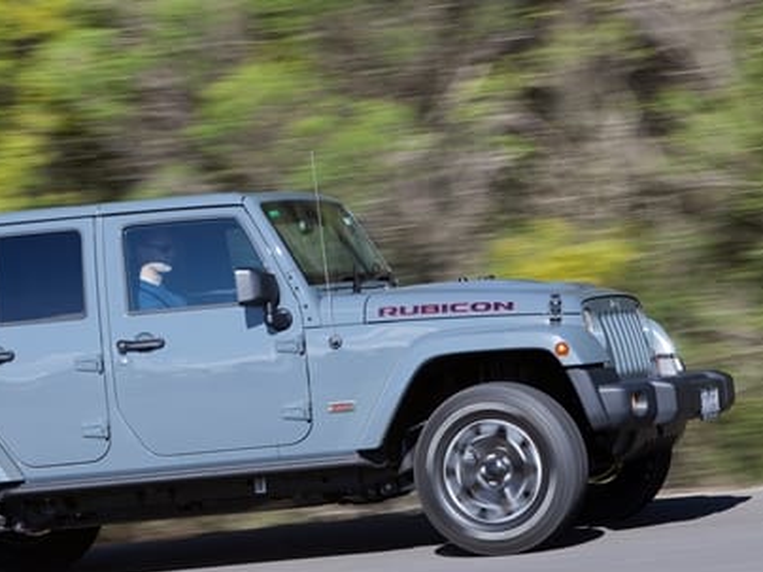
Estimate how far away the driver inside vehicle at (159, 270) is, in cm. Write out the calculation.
Edge pixels: (145, 234), (165, 309)
True size ≈ 36.7 cm
Size in pixels = √((165 − 145)² + (309 − 234)²) = 78 px
Focal length ≈ 3390 px
Distance from the camera = focal length × true size / size in pixels = 3390 × 36.7 / 78 = 1595.0 cm
